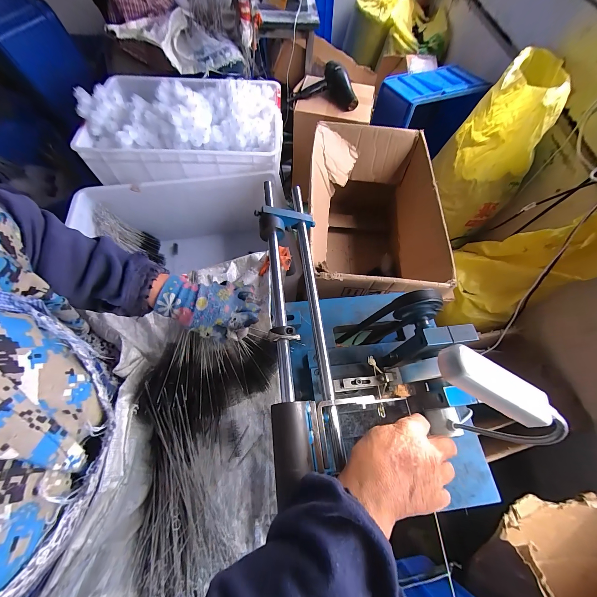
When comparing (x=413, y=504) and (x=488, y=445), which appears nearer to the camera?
(x=413, y=504)

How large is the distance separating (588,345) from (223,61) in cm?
151.4

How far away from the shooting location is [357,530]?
0.186 m

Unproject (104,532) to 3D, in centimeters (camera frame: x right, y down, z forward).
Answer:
(-21.0, 25.3, 28.0)

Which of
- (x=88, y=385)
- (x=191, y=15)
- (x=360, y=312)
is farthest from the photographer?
(x=191, y=15)

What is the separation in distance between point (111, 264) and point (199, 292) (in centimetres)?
10.6

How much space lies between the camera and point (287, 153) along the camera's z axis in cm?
151.9

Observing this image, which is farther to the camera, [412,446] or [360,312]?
[360,312]

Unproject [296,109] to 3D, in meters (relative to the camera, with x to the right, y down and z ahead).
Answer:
(-0.008, -0.768, 1.052)

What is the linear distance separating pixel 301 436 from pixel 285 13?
147.1cm

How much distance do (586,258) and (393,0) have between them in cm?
192.9

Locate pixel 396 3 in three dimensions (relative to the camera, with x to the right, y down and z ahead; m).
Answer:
(0.610, -1.834, 1.606)

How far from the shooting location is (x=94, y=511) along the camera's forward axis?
27.3 centimetres

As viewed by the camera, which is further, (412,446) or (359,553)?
(412,446)

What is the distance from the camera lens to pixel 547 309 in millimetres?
835

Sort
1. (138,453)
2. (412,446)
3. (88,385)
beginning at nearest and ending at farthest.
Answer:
1. (88,385)
2. (412,446)
3. (138,453)

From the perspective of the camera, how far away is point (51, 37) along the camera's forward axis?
1.070 m

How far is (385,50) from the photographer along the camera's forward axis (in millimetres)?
1600

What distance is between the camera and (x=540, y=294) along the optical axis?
863 mm

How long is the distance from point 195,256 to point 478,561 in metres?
1.153

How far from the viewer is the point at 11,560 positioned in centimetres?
14.3

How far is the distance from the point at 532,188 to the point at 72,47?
195.4cm

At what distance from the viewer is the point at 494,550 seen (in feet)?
1.552
